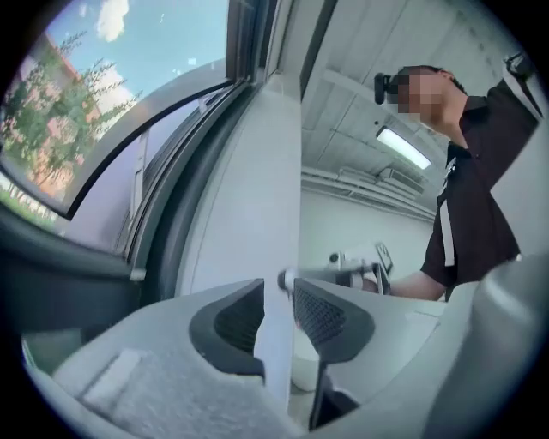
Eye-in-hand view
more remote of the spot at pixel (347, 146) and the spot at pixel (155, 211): The spot at pixel (347, 146)
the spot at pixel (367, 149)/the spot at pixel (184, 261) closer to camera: The spot at pixel (184, 261)
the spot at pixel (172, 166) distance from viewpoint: 19.5 centimetres
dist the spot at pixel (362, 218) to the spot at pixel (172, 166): 261.2 centimetres
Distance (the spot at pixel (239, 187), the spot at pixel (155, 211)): 17.6 centimetres
